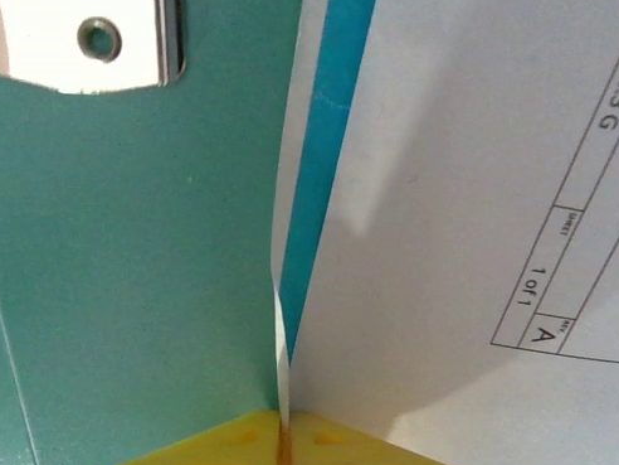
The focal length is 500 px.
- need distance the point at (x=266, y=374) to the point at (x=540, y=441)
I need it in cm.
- 5.5 cm
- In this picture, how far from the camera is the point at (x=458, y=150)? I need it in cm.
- 7.3 cm
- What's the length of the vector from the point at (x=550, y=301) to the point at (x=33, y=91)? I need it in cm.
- 8.6 cm
